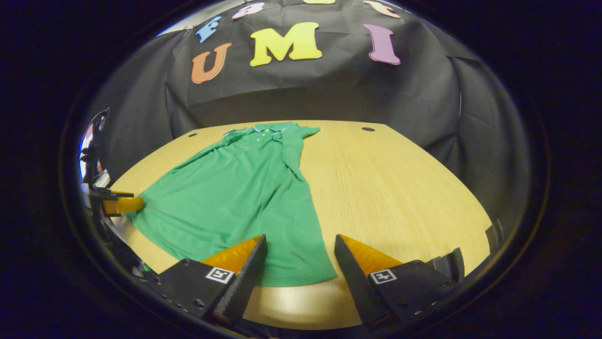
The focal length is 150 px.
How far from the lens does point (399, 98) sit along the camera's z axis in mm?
510

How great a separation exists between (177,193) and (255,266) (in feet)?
0.873

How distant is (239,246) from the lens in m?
0.117

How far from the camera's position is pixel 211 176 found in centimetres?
28.7

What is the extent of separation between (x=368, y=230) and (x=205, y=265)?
185 mm

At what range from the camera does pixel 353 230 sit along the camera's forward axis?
0.175 metres

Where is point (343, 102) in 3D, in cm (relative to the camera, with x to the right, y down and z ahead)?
(18.0, -35.8, 59.1)

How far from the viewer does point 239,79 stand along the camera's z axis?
21.81 inches

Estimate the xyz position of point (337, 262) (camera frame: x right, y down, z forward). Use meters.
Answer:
(0.038, 0.109, 0.136)

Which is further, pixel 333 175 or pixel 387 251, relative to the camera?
pixel 333 175

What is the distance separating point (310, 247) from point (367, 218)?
3.55 inches

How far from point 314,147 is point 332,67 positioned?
46.0 centimetres

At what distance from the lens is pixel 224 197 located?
0.777 ft

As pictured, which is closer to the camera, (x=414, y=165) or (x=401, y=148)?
(x=414, y=165)

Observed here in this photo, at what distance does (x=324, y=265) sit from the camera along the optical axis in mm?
137

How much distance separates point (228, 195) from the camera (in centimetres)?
24.1

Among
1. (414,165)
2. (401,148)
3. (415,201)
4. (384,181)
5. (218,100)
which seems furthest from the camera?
(218,100)
